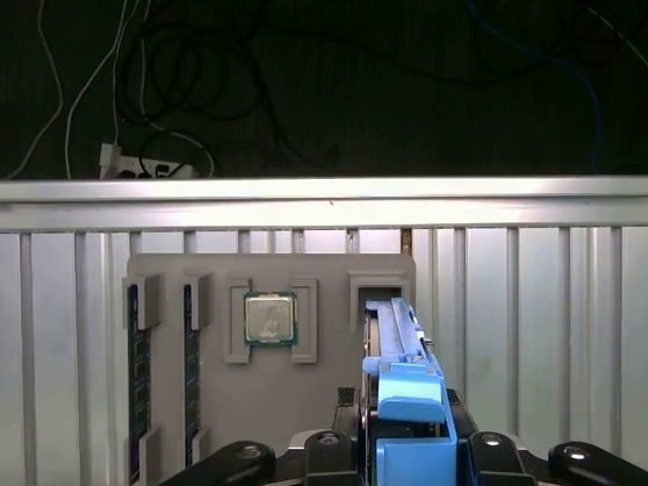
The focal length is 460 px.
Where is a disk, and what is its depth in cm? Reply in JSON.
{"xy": [400, 354], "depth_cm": 16.6}
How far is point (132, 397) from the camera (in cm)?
30.4
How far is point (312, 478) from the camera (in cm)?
9.3
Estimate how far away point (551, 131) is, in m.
1.19
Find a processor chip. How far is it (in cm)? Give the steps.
Position in the image: (270, 319)
Edge pixels: (270, 292), (271, 345)
Apparent size = √((271 - 270)² + (345 - 292)²) = 53 px
Actual size ≈ 3.7 cm
Distance from the camera = focal length · actual size / apparent size = 460 · 3.7 / 53 = 32.1 cm
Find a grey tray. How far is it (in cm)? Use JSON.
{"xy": [325, 390], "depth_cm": 33.2}
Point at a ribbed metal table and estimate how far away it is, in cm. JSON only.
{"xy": [604, 330], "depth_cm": 34.7}
